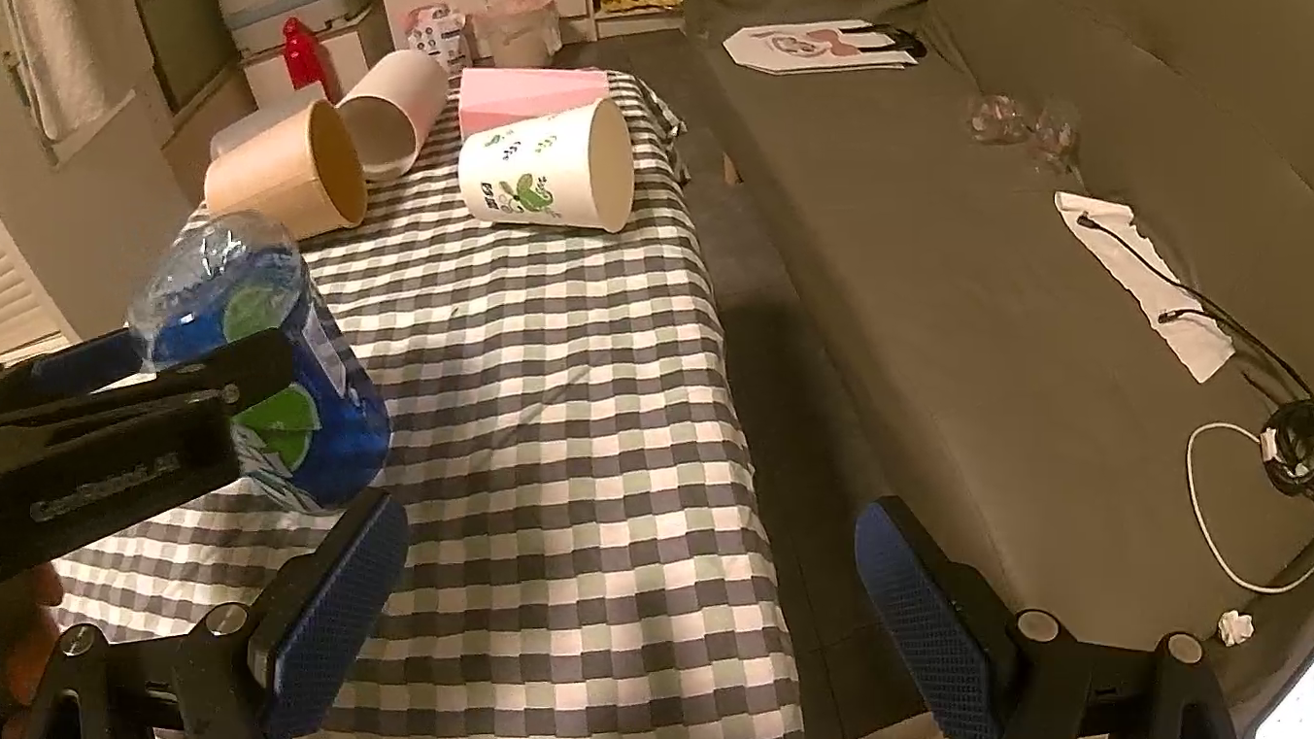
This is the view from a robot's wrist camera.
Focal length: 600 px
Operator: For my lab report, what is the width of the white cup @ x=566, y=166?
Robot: 5.6 cm
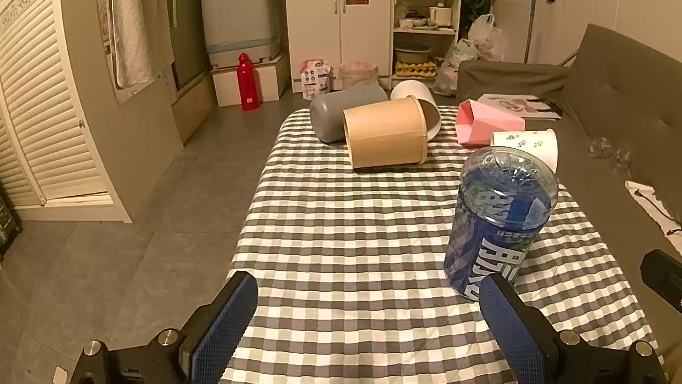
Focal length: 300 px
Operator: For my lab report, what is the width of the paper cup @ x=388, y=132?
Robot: 9.0 cm
